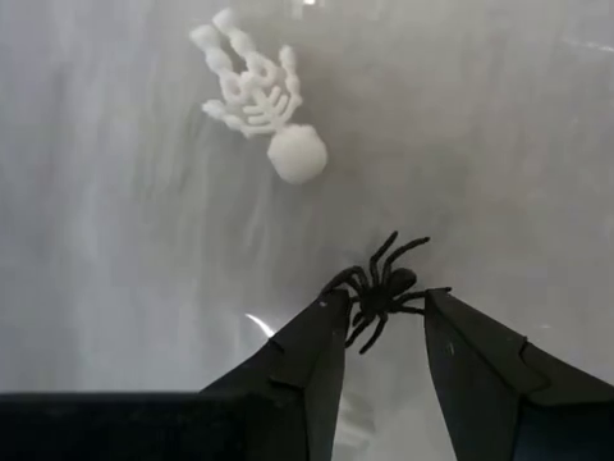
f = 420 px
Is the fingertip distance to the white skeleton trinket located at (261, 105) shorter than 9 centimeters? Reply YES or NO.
YES
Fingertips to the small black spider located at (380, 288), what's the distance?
approx. 0.7 centimeters
